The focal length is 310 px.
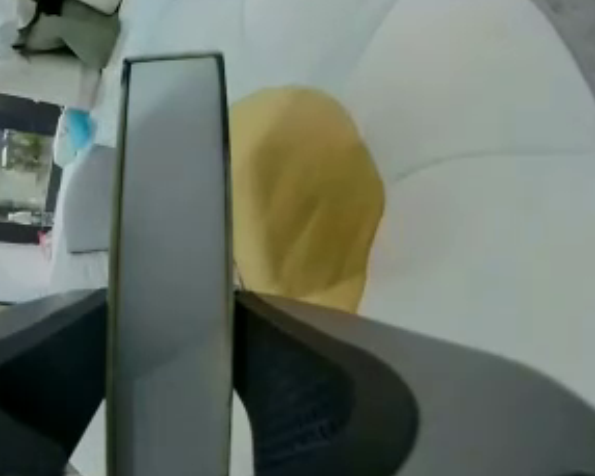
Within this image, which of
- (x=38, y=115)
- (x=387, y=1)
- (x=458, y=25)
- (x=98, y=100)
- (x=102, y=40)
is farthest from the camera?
(x=38, y=115)

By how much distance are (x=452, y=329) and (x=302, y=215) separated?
0.17 meters

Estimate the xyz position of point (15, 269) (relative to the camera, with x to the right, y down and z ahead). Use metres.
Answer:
(-1.382, 0.266, 1.220)

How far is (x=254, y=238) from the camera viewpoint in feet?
1.21

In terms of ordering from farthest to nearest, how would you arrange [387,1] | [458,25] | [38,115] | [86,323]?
1. [38,115]
2. [387,1]
3. [458,25]
4. [86,323]

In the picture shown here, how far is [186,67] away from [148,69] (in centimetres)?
1.3

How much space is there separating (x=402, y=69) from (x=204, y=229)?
239mm

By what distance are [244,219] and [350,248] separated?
0.500ft

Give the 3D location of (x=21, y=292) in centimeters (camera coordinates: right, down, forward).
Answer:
(-134.8, 38.5, 124.8)

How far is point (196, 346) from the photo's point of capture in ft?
0.31

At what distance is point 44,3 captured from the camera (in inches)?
12.63

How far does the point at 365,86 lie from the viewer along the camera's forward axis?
281 millimetres

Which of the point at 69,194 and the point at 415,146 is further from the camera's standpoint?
the point at 69,194

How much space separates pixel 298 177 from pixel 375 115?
9.8cm

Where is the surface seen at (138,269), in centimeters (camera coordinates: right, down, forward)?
(-4.6, 1.1, 8.8)

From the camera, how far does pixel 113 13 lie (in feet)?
1.30

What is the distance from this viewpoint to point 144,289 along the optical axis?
0.290 ft

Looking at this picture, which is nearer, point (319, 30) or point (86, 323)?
point (86, 323)

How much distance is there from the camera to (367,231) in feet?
0.91

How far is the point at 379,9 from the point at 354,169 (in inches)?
6.31

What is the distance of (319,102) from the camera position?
12.51 inches

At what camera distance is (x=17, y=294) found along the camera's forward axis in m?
1.26

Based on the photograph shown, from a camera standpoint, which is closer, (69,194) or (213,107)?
(213,107)
